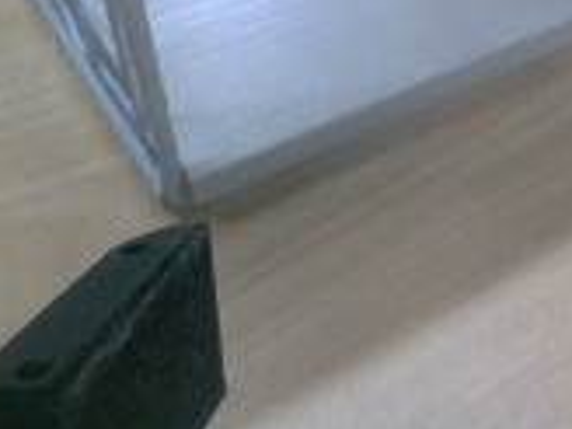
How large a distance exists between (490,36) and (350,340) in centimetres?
9.2

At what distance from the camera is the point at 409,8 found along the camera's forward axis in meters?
0.20

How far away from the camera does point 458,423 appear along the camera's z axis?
15.4 centimetres

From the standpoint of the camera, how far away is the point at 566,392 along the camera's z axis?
0.511ft

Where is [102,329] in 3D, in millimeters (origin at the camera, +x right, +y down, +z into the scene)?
(-17, 11, 77)

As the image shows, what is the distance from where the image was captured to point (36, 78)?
21.2 centimetres

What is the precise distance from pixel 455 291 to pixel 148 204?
0.07m

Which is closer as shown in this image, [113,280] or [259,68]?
[113,280]

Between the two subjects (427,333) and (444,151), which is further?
(444,151)

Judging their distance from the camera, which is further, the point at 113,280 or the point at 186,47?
the point at 186,47

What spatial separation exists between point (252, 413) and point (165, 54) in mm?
92

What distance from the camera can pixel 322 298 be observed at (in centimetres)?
17.2

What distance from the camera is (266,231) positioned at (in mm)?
182

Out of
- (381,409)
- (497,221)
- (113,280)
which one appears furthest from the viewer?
(497,221)

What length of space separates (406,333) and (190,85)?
0.259ft

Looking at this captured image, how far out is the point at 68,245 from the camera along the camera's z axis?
18.1 centimetres

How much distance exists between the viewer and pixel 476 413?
0.507 feet

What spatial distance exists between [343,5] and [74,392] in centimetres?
15.8

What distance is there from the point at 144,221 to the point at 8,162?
37 mm

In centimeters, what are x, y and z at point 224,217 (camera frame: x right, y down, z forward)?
(-1.3, 0.1, 18.5)

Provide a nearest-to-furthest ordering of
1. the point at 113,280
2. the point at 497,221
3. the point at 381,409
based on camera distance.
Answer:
the point at 113,280, the point at 381,409, the point at 497,221

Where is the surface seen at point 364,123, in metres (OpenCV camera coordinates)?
(0.020, -0.022, 0.188)

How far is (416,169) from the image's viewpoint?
0.19m
